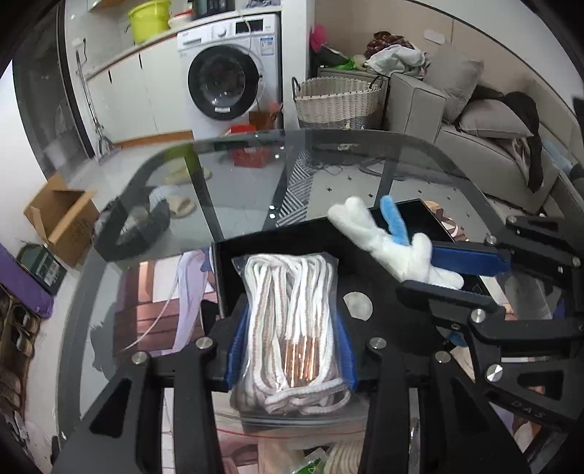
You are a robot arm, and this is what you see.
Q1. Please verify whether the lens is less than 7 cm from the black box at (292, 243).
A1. no

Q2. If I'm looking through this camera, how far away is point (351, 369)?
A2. 7.0 cm

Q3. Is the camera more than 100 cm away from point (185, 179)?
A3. no

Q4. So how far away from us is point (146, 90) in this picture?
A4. 111.2 cm

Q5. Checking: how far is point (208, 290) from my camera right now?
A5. 20.4 cm

